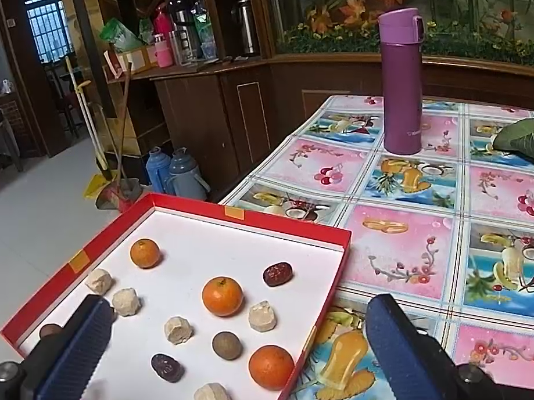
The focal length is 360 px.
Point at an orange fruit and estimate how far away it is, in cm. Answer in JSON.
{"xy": [223, 297], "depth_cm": 29.7}
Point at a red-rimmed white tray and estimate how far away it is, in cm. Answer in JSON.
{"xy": [204, 239], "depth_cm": 41.0}
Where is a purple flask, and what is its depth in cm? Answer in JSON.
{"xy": [401, 27], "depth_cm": 41.3}
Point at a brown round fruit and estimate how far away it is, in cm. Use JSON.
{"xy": [146, 252], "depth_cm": 36.7}
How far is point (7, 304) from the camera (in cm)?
156.7
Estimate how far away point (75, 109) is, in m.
3.852
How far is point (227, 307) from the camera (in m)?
0.297
